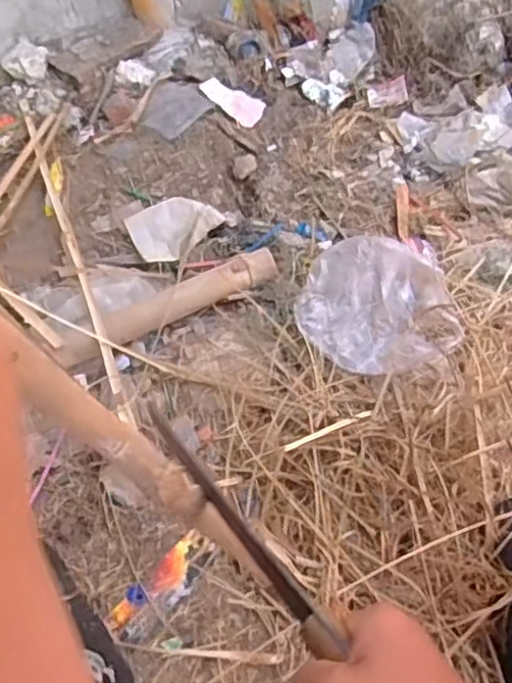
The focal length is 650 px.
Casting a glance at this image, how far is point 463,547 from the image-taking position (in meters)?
0.70

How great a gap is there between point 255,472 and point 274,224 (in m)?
0.41

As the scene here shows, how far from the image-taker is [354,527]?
0.73 m

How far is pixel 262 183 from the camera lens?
1.12m

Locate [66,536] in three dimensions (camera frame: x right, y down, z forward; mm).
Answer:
(-231, 239, 804)

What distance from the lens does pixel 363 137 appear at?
3.770 feet

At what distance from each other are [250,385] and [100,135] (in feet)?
2.04

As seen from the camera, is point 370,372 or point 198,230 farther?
point 198,230

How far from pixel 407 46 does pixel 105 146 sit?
1.915 ft

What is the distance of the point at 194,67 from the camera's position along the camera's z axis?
1.30 meters

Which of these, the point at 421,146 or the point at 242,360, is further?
the point at 421,146

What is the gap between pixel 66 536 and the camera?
2.638 ft

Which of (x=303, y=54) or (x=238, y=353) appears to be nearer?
(x=238, y=353)

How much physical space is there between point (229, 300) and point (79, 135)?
50.4 centimetres

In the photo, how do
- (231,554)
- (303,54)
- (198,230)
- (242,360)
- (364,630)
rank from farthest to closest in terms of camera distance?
(303,54), (198,230), (242,360), (231,554), (364,630)

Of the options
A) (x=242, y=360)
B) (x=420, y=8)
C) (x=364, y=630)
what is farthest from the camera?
(x=420, y=8)

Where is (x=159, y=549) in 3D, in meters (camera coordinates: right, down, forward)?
(-0.115, 0.249, 0.780)

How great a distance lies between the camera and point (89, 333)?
0.88 meters

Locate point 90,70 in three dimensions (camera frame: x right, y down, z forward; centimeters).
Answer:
(-32.1, -52.6, 128.4)

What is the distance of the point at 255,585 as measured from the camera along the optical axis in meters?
0.74

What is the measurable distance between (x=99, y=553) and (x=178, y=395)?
9.15 inches

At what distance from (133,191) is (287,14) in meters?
0.50

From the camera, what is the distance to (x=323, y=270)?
2.889 feet
